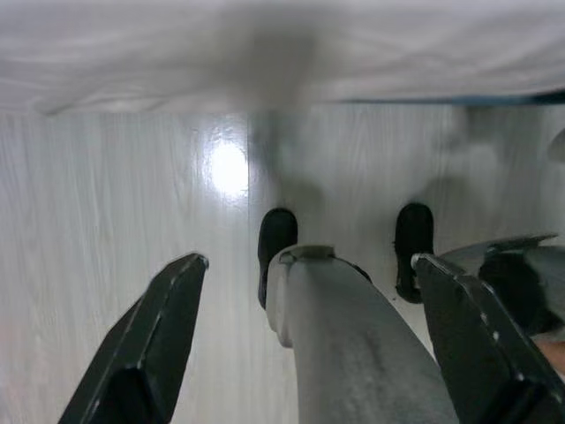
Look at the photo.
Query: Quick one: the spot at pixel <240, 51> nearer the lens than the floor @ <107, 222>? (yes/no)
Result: Yes
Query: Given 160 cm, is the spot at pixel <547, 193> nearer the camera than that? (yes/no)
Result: Yes
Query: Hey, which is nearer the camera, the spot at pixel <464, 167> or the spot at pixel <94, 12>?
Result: The spot at pixel <94, 12>
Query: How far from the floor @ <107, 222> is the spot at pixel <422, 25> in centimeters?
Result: 59.5 cm
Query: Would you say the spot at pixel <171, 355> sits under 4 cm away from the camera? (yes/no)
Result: No
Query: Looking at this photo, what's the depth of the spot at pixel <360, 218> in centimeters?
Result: 65.1 cm
